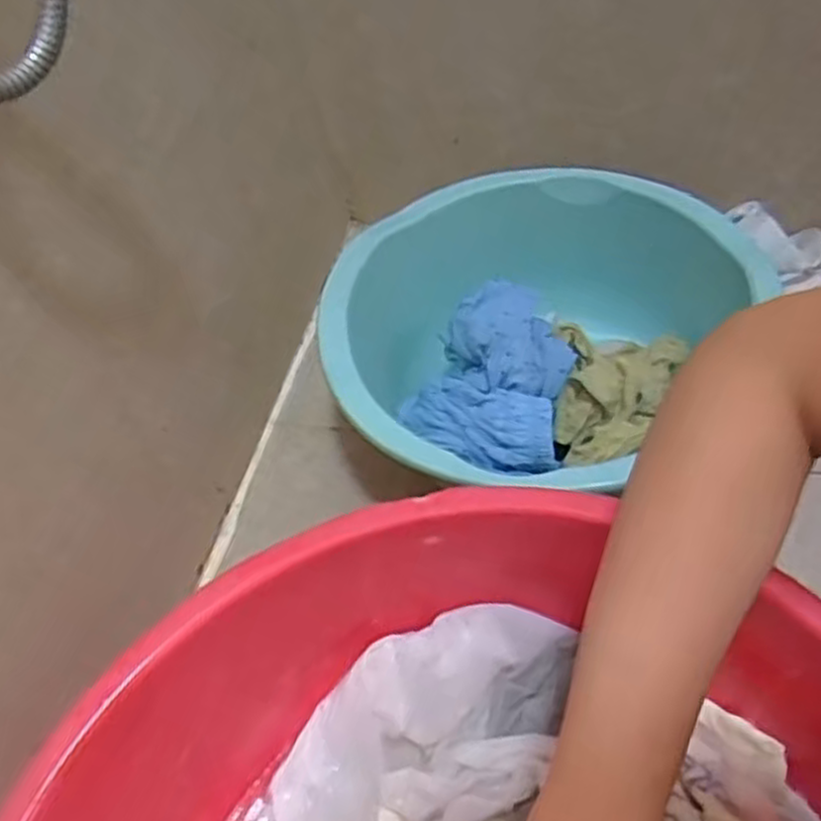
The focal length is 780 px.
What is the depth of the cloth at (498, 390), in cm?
67.0
